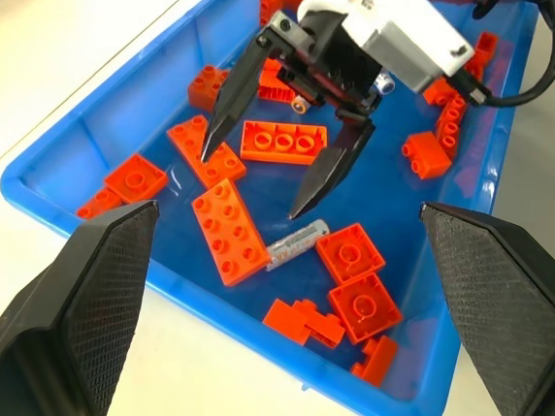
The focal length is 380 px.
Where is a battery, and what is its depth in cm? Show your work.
Pixel: (296, 242)
Endpoints: (269, 258), (328, 227)
Apparent size = sqrt((328 - 269)**2 + (258 - 227)**2) = 67 px
Real size ~ 4.0 cm
Depth = focal length * real size / apparent size = 380 * 4.0 / 67 = 22.7 cm
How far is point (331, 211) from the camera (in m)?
0.249
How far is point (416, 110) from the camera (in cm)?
29.8
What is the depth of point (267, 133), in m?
0.269
